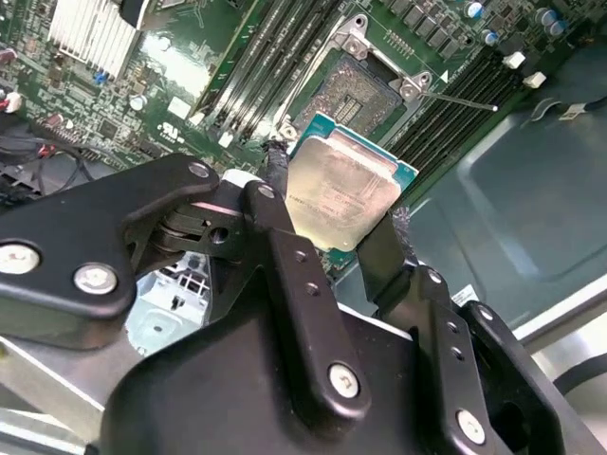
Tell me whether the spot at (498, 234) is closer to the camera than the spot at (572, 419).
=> No.
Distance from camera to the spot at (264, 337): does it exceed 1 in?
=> Yes.
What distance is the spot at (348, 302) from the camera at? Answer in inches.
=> Estimated at 12 in.
